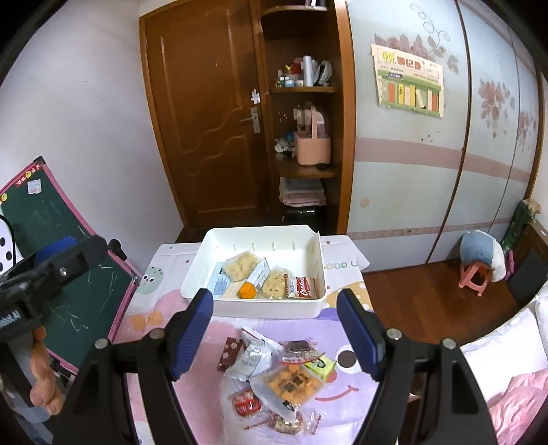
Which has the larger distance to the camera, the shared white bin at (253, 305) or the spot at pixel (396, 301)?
I think the spot at pixel (396, 301).

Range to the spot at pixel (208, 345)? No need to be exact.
The spot at pixel (208, 345) sits about 40 cm away.

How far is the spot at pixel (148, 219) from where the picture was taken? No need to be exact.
Roughly 129 cm from the viewpoint.

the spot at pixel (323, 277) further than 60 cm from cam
No

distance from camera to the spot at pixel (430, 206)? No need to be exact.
It's roughly 99 cm from the lens.

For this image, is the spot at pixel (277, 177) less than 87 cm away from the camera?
No

